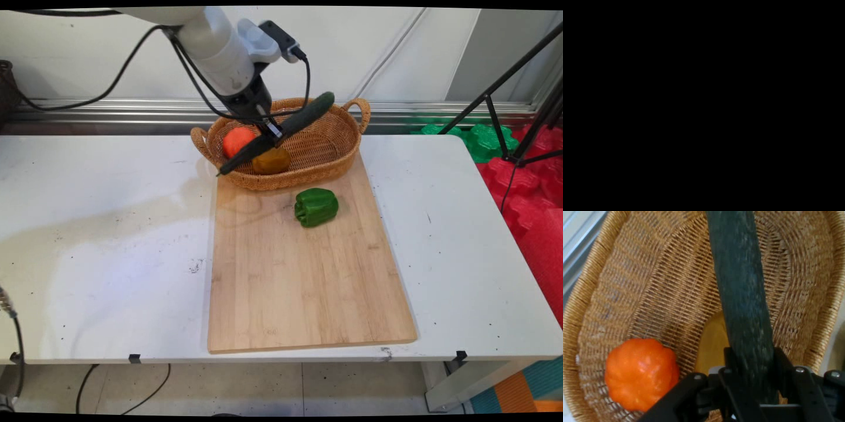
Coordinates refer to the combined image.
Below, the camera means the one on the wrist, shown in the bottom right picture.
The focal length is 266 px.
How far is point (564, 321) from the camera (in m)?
0.302
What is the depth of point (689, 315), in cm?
34.2
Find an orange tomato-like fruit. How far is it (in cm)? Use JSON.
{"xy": [640, 372], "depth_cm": 26.9}
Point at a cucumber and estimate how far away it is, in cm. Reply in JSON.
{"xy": [741, 298], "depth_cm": 15.8}
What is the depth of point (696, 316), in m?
0.340
